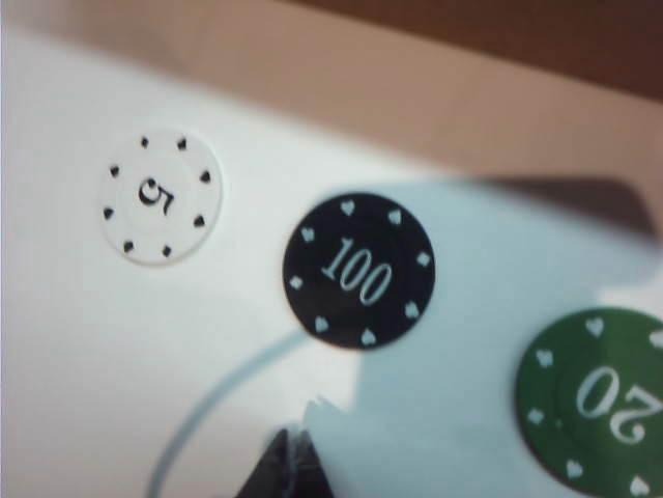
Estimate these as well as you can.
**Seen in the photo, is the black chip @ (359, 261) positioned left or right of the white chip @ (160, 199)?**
right

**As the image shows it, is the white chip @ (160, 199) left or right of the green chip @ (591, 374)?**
left

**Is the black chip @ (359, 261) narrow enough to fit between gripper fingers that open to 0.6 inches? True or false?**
false

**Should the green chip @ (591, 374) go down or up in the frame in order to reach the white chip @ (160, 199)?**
up

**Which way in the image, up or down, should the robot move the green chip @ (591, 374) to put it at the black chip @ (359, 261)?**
up

